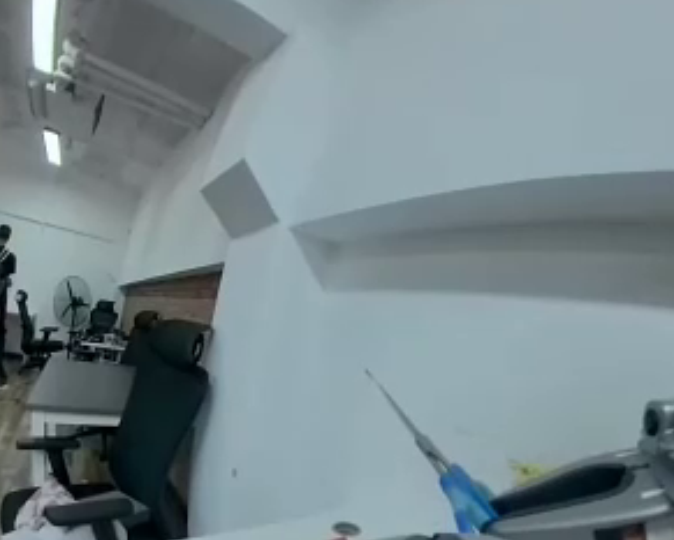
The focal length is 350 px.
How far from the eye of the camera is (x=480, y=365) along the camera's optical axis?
633 mm

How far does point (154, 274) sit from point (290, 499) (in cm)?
251.9

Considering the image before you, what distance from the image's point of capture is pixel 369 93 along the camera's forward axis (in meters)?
0.990

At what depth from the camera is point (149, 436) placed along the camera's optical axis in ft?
3.720

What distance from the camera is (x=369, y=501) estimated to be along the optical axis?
734 millimetres

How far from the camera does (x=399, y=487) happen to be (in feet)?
2.237

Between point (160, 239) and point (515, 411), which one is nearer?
point (515, 411)

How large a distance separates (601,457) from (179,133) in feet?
15.562

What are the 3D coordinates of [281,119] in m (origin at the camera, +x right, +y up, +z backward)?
(-0.173, 0.448, -1.087)

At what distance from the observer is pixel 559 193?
0.508 meters

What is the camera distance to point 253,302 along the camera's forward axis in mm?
1077

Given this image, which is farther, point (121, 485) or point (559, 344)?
point (121, 485)

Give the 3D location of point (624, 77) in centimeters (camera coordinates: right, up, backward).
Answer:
(41.8, 34.3, -43.3)

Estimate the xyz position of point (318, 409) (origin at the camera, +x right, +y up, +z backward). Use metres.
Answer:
(-0.067, -0.400, -0.987)

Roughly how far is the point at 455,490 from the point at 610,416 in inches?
18.05

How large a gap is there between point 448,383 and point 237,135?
3.279 feet

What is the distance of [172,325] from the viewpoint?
1333 millimetres

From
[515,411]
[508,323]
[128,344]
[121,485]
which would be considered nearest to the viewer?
[515,411]

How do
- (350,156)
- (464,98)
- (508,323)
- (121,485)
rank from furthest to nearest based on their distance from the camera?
(121,485)
(350,156)
(464,98)
(508,323)

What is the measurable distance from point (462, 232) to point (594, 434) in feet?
1.701

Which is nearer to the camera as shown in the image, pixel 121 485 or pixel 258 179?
pixel 258 179

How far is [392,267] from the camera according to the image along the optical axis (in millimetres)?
922

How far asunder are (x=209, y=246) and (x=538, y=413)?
1709 millimetres
